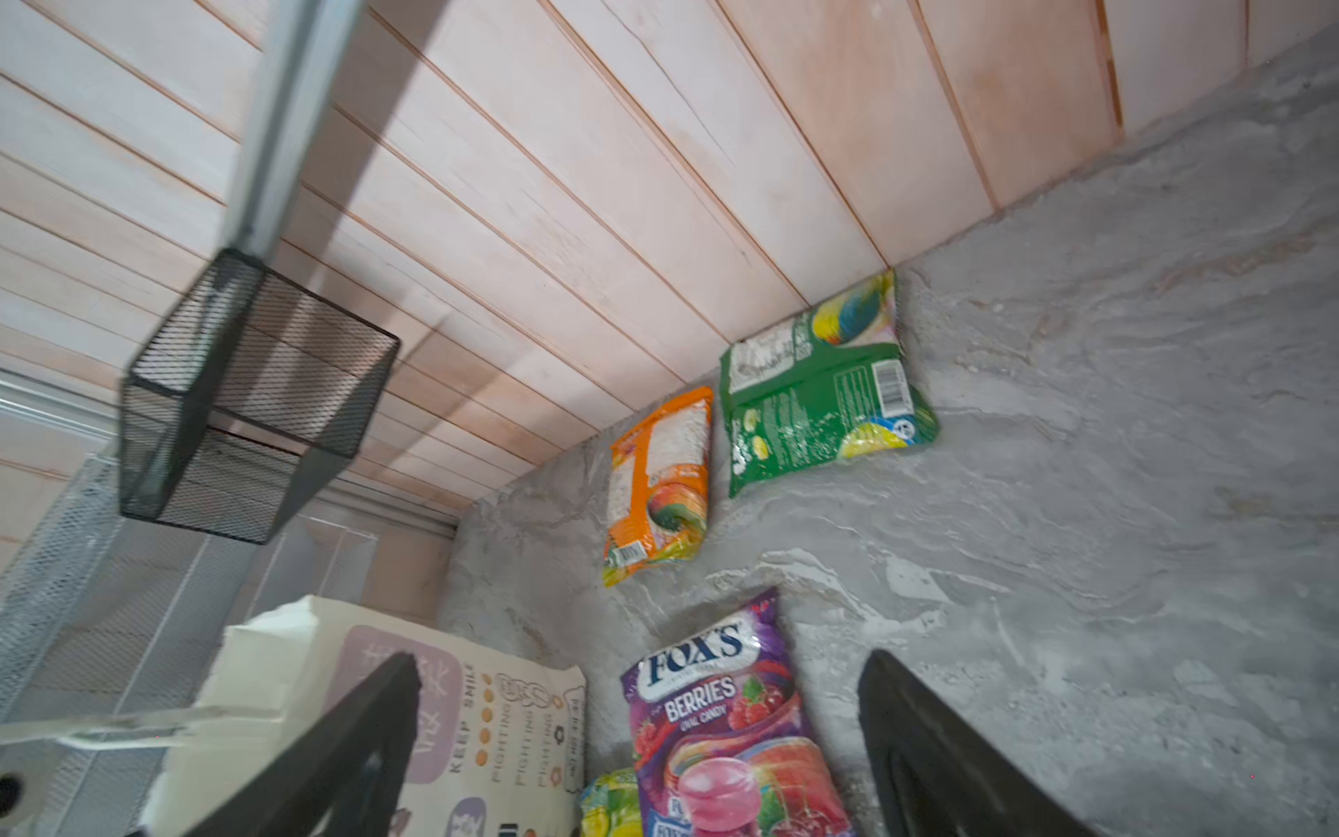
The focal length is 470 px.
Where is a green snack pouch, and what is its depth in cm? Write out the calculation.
Position in the image: (820, 399)
Opposite edges: (723, 409), (902, 357)
Span in the image = √((902 - 723)² + (409 - 357)²) = 186 px
Actual span ≈ 14.6 cm
Distance = focal length × actual span / span in the image = 470 × 14.6 / 186 = 36.9 cm
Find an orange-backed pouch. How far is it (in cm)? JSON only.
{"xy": [657, 478], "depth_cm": 43.1}
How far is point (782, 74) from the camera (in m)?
0.278
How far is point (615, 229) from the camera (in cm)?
37.5
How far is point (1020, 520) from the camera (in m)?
0.253
